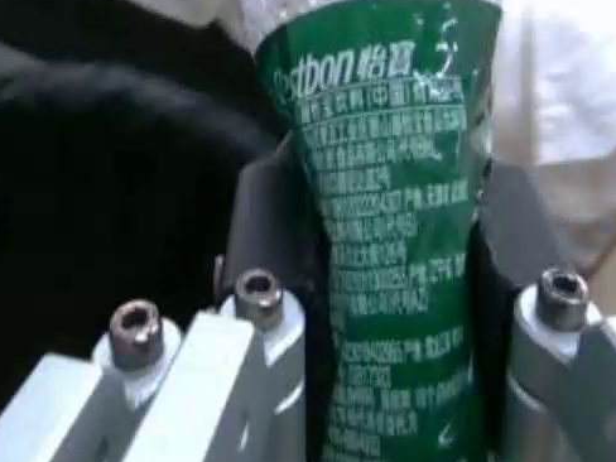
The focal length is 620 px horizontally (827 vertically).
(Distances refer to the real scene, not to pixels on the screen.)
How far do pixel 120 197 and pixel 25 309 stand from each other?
0.175 feet

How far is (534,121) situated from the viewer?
0.79 m

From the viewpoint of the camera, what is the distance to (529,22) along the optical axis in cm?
75.0

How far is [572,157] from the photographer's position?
79.2 centimetres

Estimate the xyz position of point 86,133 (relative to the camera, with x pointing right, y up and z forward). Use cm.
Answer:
(-8.7, 2.9, 24.3)

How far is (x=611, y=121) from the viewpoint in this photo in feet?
2.50

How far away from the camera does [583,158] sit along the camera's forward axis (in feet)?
2.59

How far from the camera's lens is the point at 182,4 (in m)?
0.62

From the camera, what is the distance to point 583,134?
777 mm

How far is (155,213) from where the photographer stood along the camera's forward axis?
0.26 m

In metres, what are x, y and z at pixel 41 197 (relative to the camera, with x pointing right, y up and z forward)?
(-0.106, 0.010, 0.246)

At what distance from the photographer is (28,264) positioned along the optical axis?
0.25 metres

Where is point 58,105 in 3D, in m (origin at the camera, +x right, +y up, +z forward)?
(-0.096, 0.037, 0.237)
